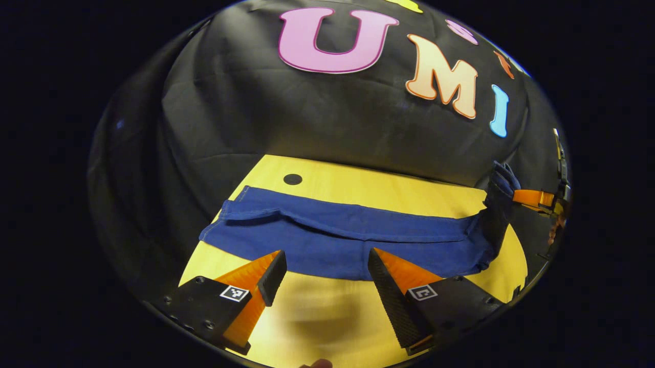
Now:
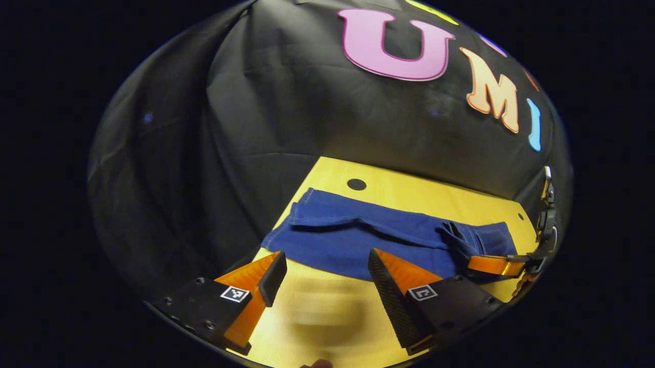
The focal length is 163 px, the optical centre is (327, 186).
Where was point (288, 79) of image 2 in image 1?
[229, 85]
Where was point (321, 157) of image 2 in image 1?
[265, 155]
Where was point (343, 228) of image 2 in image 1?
[270, 221]
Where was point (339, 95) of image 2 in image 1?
[273, 96]
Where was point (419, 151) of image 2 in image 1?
[357, 143]
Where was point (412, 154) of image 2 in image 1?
[350, 146]
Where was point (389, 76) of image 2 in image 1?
[319, 72]
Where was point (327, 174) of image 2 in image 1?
[266, 171]
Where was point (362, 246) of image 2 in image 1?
[288, 238]
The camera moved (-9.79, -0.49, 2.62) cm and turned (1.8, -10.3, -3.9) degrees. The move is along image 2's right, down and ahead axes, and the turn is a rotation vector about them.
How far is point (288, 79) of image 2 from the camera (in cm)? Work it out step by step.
Same point in image 1: (229, 85)
Lens distortion: too large to triangulate
Estimated depth ≈ 38.9 cm
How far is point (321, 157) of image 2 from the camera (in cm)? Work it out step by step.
Same point in image 1: (265, 155)
Lens distortion: too large to triangulate
Estimated depth ≈ 56.8 cm
